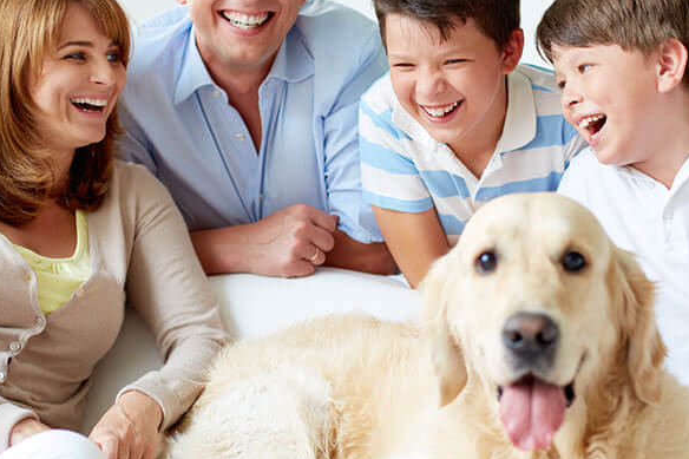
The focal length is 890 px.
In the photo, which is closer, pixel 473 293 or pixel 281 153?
pixel 473 293

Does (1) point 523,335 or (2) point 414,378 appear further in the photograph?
(2) point 414,378

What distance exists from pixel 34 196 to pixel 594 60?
1174 mm

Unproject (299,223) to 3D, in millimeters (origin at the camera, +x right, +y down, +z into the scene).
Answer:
(-111, -14, 2197)

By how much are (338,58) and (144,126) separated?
541mm

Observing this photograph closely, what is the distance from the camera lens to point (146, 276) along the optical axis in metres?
2.01

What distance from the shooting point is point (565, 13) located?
6.11 feet

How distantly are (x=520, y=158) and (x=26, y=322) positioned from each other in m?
1.13

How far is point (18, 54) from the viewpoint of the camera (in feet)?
6.01

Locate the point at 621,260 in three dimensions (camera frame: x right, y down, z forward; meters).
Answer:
(0.39, 0.04, 1.23)

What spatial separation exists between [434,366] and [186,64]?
1.39 metres

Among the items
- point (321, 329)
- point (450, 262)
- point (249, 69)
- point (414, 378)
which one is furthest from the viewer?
point (249, 69)

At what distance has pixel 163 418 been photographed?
1713mm

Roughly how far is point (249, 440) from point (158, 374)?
0.25 meters

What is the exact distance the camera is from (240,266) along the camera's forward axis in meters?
2.23

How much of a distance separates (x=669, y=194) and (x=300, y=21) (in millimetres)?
1206

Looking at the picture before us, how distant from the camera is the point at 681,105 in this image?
174 cm

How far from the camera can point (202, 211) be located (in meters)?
2.47

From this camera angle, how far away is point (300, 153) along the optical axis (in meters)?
2.41

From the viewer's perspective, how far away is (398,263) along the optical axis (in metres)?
2.23

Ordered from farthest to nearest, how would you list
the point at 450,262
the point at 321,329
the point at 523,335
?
the point at 321,329 → the point at 450,262 → the point at 523,335

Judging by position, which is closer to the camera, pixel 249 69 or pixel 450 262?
pixel 450 262

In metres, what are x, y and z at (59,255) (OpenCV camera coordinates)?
(-0.59, 0.05, 1.88)
